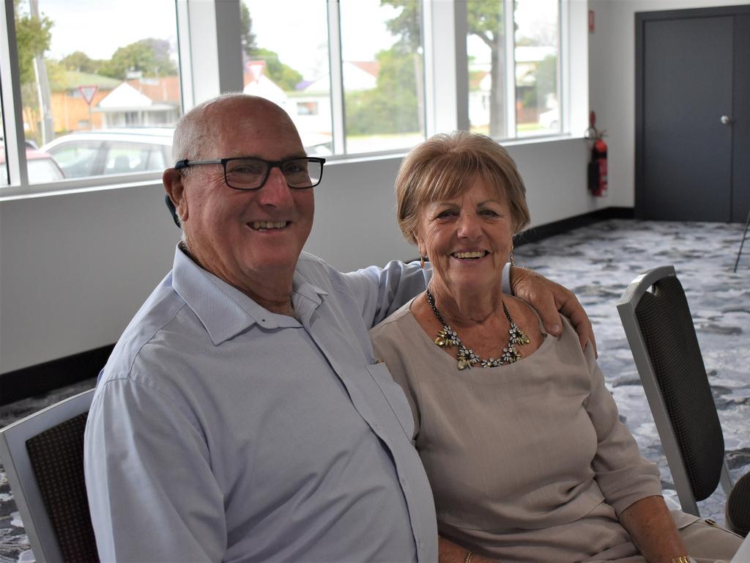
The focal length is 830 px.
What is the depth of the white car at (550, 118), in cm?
997.7
